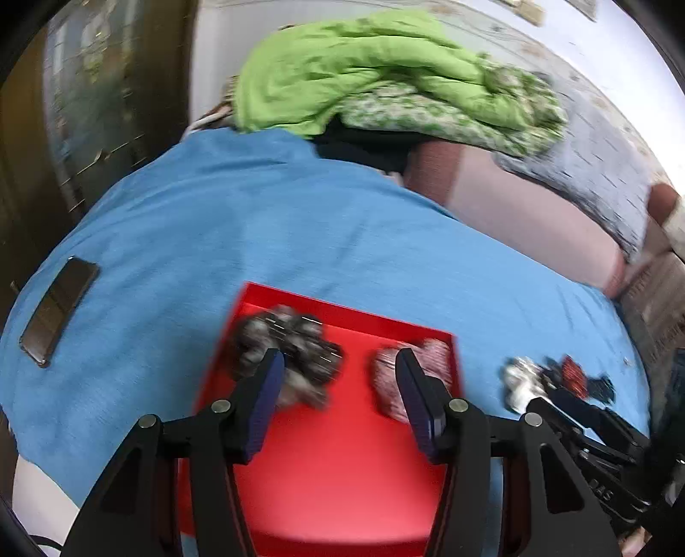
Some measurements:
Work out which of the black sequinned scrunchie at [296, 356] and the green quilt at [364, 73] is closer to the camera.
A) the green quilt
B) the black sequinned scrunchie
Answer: B) the black sequinned scrunchie
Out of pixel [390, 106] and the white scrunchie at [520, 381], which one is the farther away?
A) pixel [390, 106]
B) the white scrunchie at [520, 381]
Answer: A) pixel [390, 106]
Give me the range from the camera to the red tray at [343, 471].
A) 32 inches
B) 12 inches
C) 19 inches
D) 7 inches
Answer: D) 7 inches
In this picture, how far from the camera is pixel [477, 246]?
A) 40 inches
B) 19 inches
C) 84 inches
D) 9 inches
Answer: B) 19 inches
